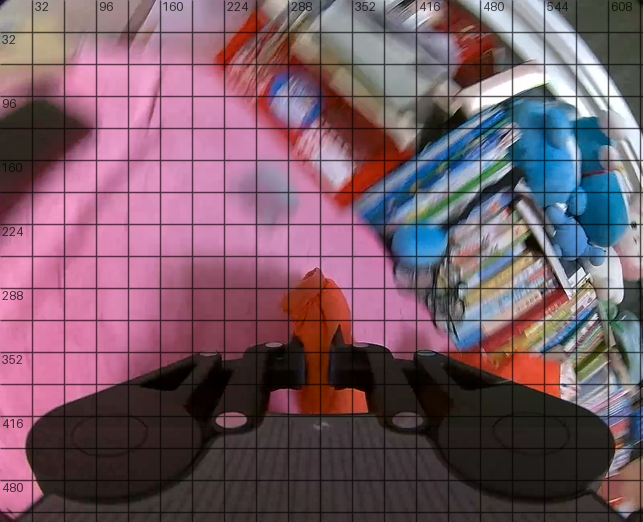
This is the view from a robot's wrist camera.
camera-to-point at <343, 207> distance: 0.419 m
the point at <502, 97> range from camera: 0.301 m
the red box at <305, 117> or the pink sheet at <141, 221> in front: The pink sheet
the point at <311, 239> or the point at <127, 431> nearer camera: The point at <127, 431>
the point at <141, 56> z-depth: 0.263 m
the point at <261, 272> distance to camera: 0.234 m
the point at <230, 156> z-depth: 0.295 m
